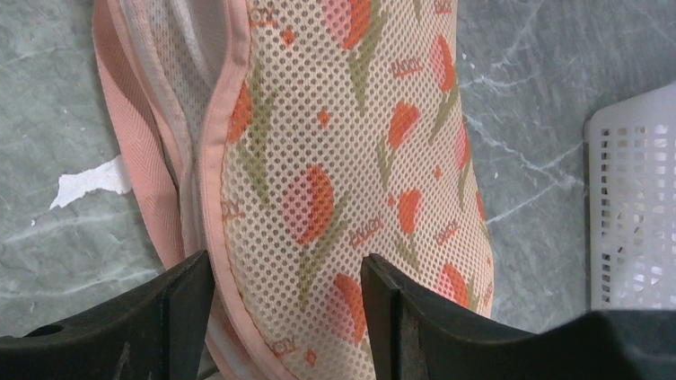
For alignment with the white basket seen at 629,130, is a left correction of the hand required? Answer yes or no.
no
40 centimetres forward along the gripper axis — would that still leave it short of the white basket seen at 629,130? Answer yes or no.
no
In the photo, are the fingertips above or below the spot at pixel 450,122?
below
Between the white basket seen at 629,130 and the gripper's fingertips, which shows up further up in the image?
the white basket seen at 629,130
